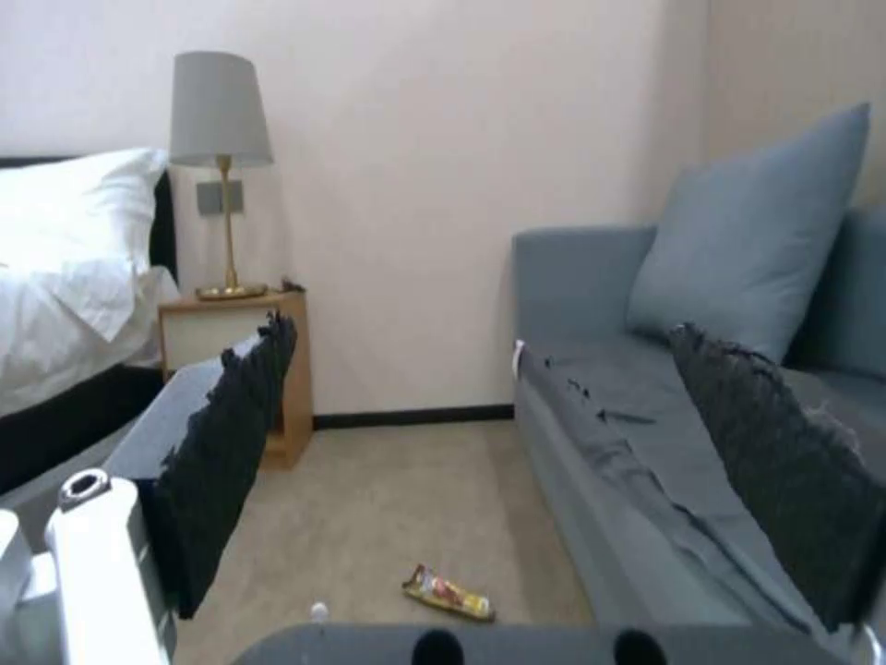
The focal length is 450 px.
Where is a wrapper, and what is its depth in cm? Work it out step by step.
Location: (448, 594)
Opposite edges: (410, 577), (493, 620)
Size in pixels = sqrt((493 - 410)**2 + (620 - 577)**2) = 93 px
Real size ~ 20.1 cm
Distance = focal length * real size / size in pixels = 450 * 20.1 / 93 = 97.3 cm
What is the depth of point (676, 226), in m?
1.422
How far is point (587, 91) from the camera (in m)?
1.729
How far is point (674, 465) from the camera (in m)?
0.643
